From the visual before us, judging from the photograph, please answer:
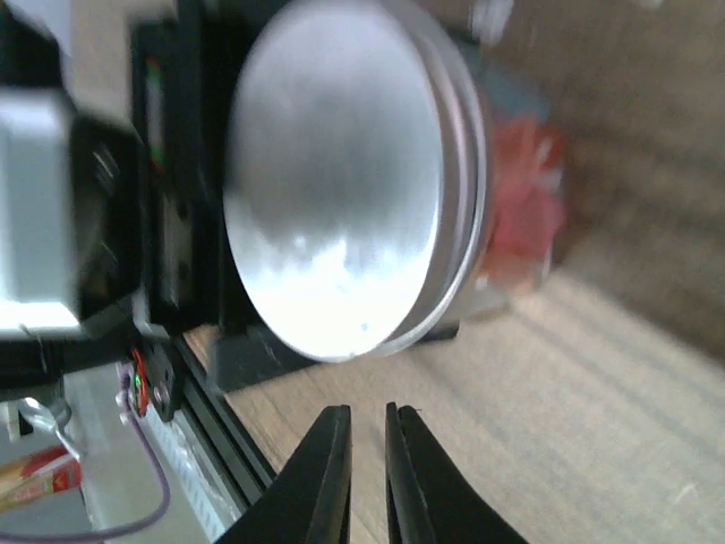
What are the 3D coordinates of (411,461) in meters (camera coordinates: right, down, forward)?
(0.008, 0.029, 0.066)

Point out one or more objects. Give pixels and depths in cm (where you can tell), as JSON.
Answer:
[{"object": "metal lid", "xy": [334, 193], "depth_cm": 9.7}, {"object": "jar", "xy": [499, 227]}]

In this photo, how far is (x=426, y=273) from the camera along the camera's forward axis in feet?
0.266

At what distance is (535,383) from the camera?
14.0cm

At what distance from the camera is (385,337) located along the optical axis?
0.090 m

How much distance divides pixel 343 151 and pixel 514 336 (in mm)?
86

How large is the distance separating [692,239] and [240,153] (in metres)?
0.117

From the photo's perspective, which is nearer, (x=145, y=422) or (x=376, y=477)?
(x=376, y=477)

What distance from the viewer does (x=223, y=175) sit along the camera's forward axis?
131 millimetres

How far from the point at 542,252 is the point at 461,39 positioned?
6.7 cm

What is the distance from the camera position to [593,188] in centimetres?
12.0

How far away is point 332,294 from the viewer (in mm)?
100

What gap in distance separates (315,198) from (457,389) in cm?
9.6

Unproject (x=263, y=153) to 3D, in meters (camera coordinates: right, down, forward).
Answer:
(-0.025, -0.031, 0.114)

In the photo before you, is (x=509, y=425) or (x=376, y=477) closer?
(x=509, y=425)

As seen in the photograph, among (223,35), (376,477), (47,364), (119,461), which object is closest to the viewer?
(223,35)

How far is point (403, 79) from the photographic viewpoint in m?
0.080

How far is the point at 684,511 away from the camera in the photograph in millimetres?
114
